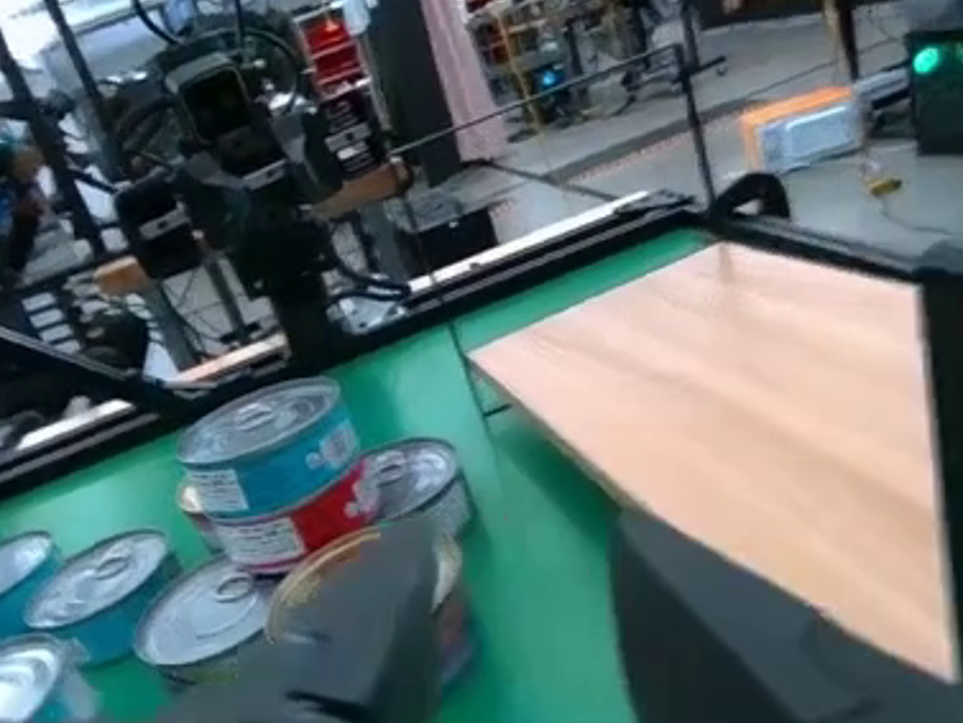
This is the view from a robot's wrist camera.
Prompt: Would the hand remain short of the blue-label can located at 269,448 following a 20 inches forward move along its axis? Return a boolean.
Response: false

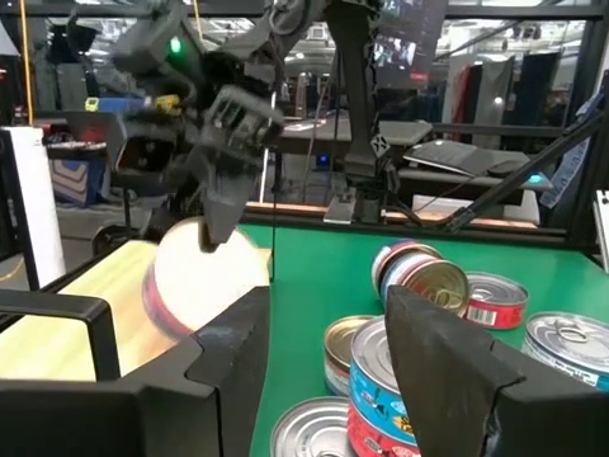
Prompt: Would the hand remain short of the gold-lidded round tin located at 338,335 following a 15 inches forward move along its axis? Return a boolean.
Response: false

